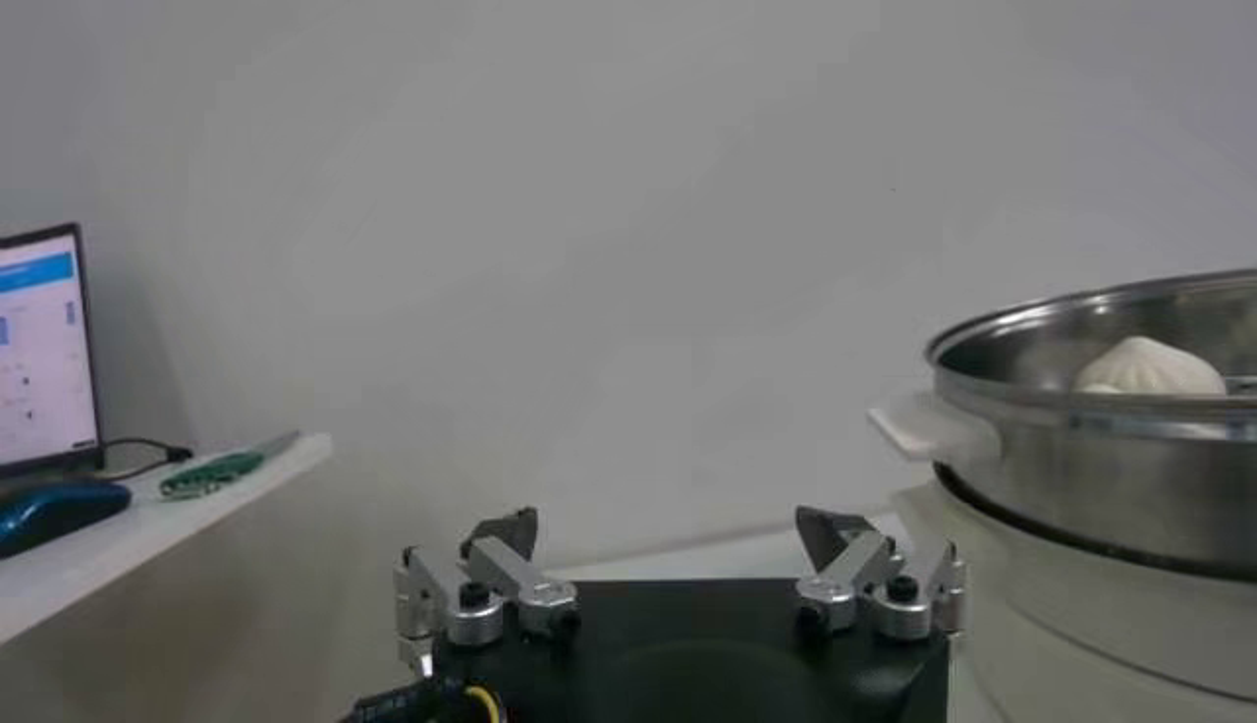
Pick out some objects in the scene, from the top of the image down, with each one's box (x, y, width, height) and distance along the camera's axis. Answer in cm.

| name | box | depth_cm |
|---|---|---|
| laptop | [0, 224, 102, 257] | 65.3 |
| metal steamer pot | [870, 271, 387, 311] | 24.8 |
| white steamed bun | [1074, 336, 152, 59] | 39.0 |
| blue computer mouse | [0, 481, 132, 77] | 41.4 |

